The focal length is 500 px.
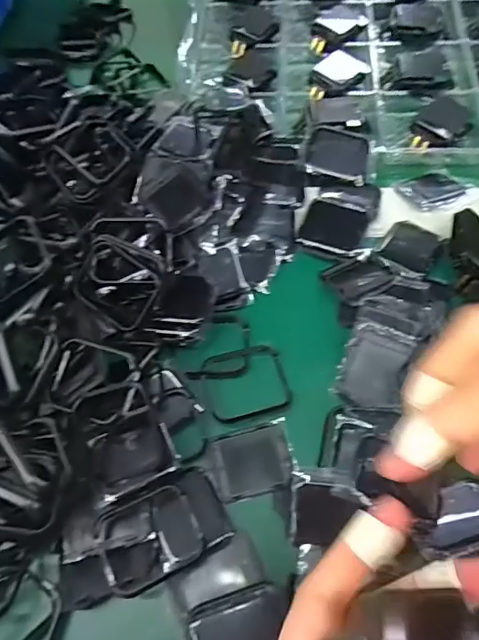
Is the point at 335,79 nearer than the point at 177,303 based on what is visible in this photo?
No

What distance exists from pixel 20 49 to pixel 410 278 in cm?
36.9

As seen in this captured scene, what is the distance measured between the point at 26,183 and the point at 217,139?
12.2 cm

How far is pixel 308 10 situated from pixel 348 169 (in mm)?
187

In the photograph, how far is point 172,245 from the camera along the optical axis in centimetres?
27.1

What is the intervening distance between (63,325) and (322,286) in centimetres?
14.8

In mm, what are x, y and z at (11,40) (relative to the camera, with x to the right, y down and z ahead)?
(-193, -237, 420)

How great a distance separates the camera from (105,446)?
255 millimetres

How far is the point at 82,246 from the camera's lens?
26.5cm

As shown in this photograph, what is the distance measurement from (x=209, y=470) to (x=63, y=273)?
0.131 meters

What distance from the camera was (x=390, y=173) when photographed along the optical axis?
0.338 metres

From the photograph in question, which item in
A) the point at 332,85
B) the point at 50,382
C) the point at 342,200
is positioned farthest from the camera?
the point at 332,85

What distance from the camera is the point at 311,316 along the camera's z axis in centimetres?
28.6

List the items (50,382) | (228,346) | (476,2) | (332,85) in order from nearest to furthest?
(50,382)
(228,346)
(332,85)
(476,2)

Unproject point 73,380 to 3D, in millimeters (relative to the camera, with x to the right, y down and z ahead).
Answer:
(-83, 30, 249)

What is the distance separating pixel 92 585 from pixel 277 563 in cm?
8.1

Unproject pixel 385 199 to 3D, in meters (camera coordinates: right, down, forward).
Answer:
(0.095, -0.078, 0.322)

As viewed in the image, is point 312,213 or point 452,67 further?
point 452,67

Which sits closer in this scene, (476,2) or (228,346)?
(228,346)

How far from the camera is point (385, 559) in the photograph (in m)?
0.167

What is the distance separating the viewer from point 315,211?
0.305 m

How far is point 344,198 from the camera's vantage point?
0.306 meters

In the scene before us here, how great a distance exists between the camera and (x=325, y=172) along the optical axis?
1.066 feet
